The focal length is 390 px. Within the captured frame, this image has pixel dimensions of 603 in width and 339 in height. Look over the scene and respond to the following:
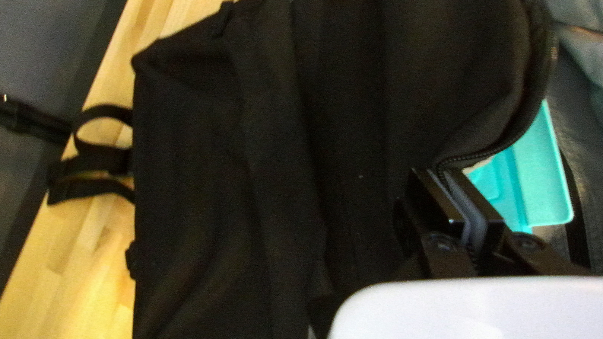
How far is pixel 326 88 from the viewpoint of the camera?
0.796 ft

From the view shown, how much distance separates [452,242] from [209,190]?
0.588 ft

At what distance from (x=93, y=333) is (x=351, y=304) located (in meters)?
0.415

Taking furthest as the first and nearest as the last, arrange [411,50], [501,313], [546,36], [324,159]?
[324,159] → [411,50] → [546,36] → [501,313]

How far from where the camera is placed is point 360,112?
0.228 meters

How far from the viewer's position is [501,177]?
0.237m

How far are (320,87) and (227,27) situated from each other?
3.32 inches

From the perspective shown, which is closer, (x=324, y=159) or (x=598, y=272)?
(x=324, y=159)

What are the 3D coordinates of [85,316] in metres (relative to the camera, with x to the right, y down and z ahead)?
(-0.229, 0.157, 0.403)

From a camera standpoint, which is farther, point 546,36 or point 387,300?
point 546,36

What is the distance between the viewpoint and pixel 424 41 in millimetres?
199

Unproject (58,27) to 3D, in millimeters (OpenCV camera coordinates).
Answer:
(-364, -214, 568)

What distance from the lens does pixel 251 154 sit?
0.236 m

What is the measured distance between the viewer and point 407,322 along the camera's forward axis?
74 mm

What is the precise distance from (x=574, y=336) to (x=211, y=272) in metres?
0.213

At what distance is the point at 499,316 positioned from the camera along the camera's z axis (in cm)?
7.5

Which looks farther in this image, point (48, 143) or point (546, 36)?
point (48, 143)

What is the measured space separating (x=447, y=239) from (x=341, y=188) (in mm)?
108

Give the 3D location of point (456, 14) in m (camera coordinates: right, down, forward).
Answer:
(0.073, -0.073, 0.189)

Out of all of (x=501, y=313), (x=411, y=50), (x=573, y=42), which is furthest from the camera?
(x=573, y=42)

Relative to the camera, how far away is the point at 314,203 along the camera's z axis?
228mm

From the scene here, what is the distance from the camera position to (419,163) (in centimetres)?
19.2

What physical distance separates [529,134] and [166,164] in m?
0.240
